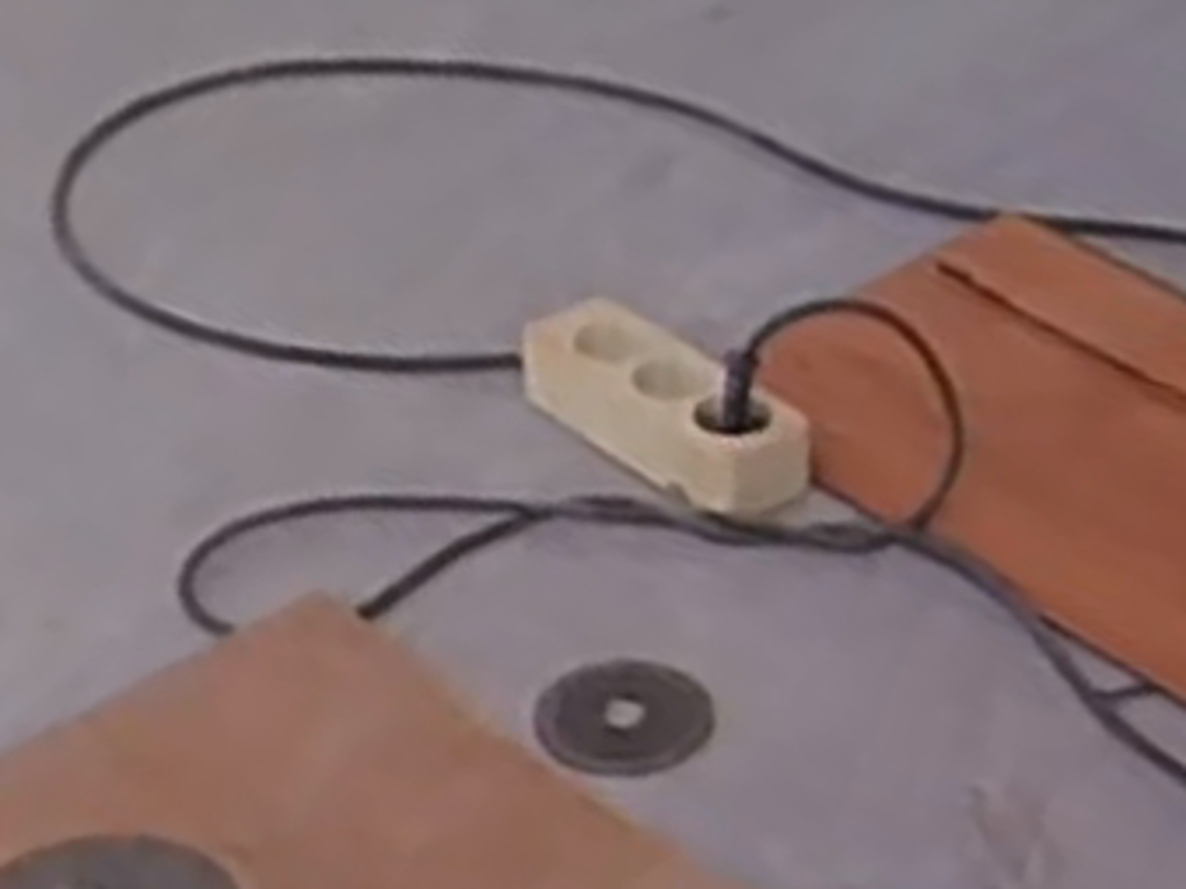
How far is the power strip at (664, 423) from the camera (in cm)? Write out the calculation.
Edge pixels: (528, 324), (803, 499)
Physical span ≈ 15.6 cm
Apparent span = sqrt((803 - 528)^2 + (499 - 324)^2) = 326 px
Focal length ≈ 2420 px
Depth = focal length * physical span / apparent span = 2420 * 15.6 / 326 = 115.8 cm
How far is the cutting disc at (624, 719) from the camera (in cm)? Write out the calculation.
Edge pixels: (532, 719), (716, 719)
Physical span ≈ 7.8 cm
Apparent span = 716 - 532 = 184 px
Depth = focal length * physical span / apparent span = 2420 * 7.8 / 184 = 102.6 cm
